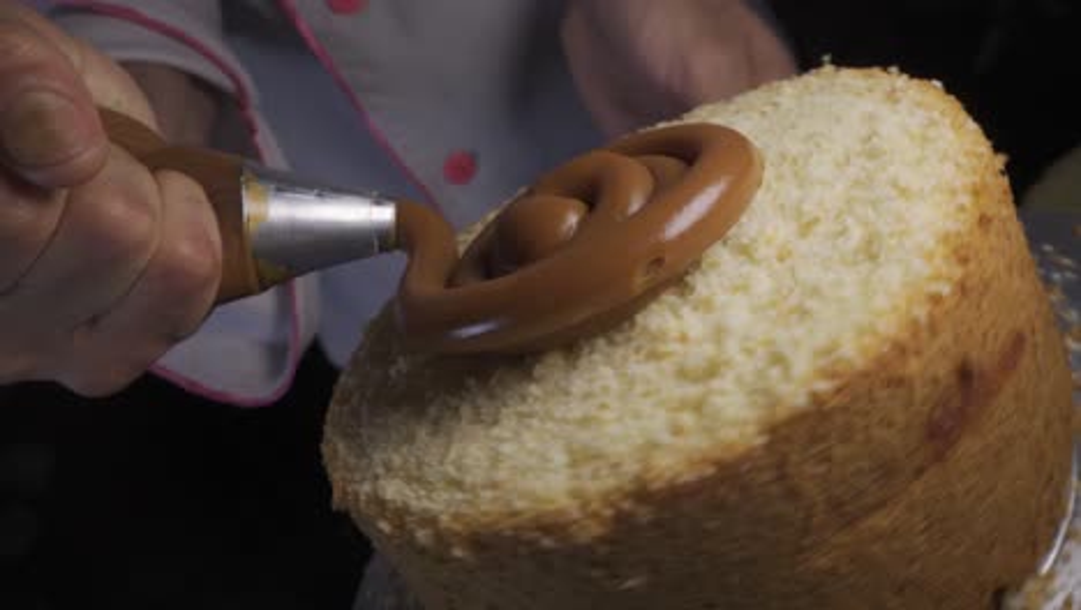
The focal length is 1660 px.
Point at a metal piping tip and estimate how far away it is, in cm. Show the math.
Location: (310, 225)
Endpoints: (243, 216), (396, 234)
Size in the image = √((396 - 243)² + (234 - 216)²) = 154 px
Actual size ≈ 4.3 cm
Depth = focal length × actual size / size in the image = 1660 × 4.3 / 154 = 46.4 cm
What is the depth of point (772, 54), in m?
0.62
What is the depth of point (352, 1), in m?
0.64
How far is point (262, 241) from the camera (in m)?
0.47
